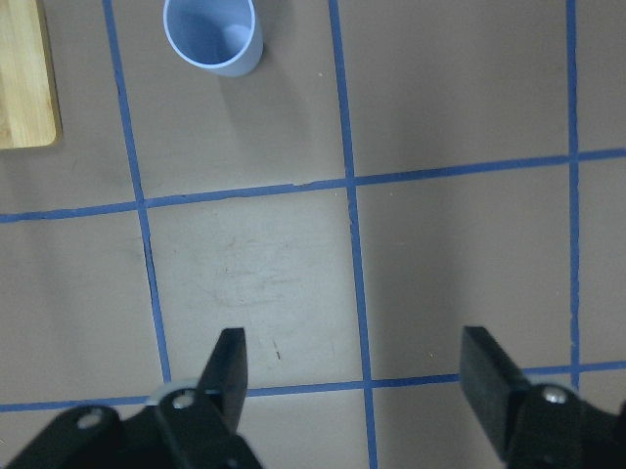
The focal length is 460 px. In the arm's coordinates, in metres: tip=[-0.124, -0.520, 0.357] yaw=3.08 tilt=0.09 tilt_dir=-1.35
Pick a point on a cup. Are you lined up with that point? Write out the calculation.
Cup: pixel (216, 34)
Where the gripper would land: (346, 228)
Gap right in the image: about -0.134 m
Gap up in the image: about 0.206 m
Image right, in the arm's axes = (cos(yaw), sin(yaw)) = (cos(3.08), sin(3.08)) = (-0.998, 0.062)
Image up, in the arm's axes = (-sin(yaw), cos(yaw)) = (-0.062, -0.998)
Move = gap right * image right + gap up * image up = -0.134 * (-0.998, 0.062) + 0.206 * (-0.062, -0.998) = (0.121, -0.214) m
Target = tip + move = (-0.124, -0.520) + (0.121, -0.214) = (-0.003, -0.734) m
Length of the move = sqrt(0.121^2 + (-0.214)^2) = 0.246 m
Lined up (within 0.02 m)? 0.246 >= 0.02, so no
